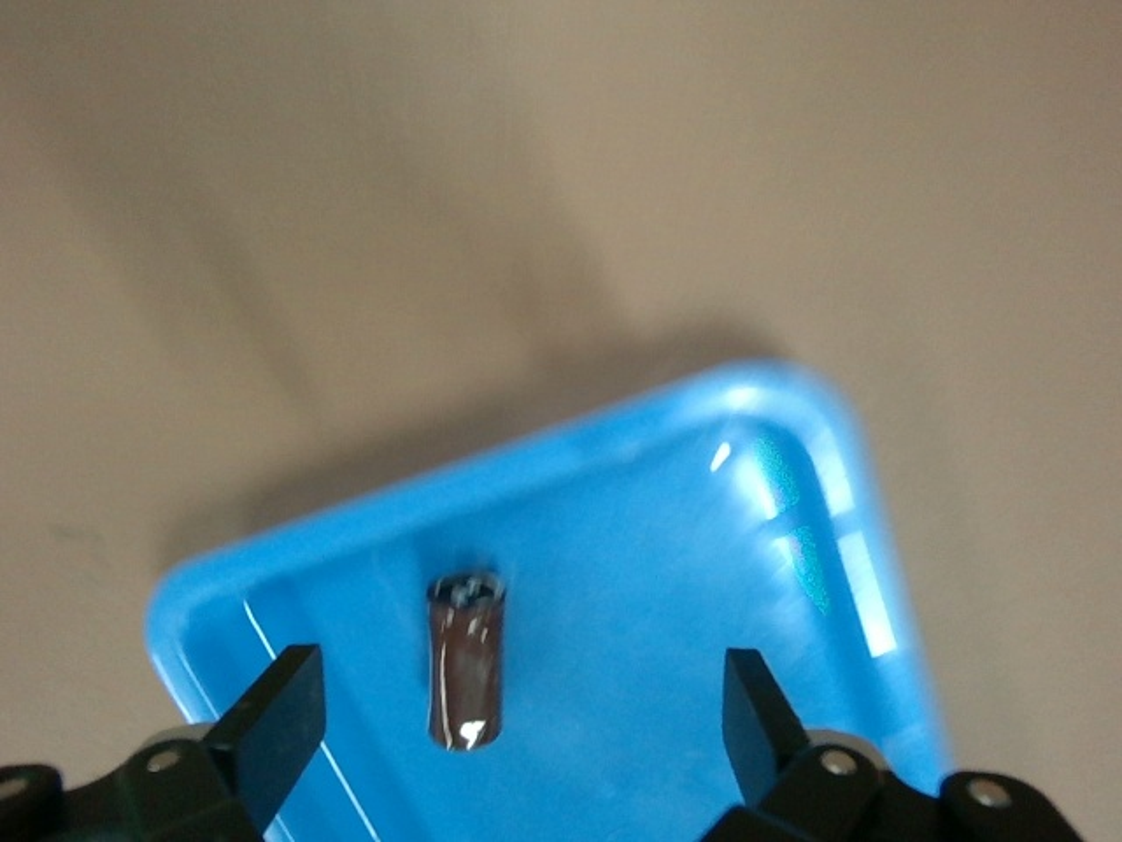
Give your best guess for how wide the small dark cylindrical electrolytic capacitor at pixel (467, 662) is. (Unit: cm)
That'd be about 2.5 centimetres.
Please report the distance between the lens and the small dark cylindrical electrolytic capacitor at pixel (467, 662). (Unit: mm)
The small dark cylindrical electrolytic capacitor at pixel (467, 662) sits about 237 millimetres away.
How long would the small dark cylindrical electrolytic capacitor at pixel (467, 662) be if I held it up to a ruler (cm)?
6.3 centimetres.
